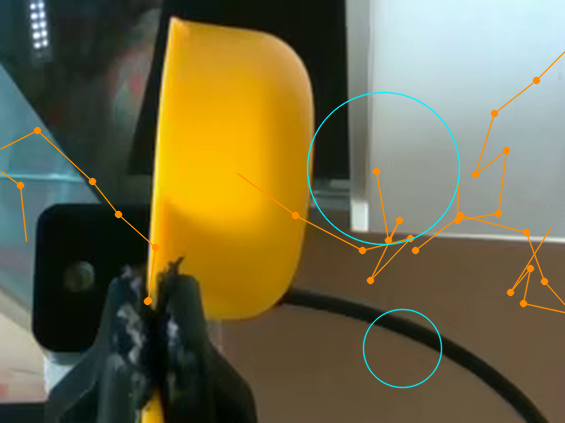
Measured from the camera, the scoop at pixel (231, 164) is 14.4 centimetres away.
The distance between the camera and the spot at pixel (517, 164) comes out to 90.8 centimetres.
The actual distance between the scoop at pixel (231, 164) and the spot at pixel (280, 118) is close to 1.4 centimetres.
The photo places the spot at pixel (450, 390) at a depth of 98.8 centimetres.
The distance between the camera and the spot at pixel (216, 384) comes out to 10.4 centimetres.
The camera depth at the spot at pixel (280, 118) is 14.9 centimetres.
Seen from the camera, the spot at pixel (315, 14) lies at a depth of 70.9 centimetres.
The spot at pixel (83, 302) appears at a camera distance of 19.2 centimetres.
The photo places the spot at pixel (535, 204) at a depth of 98.9 centimetres.
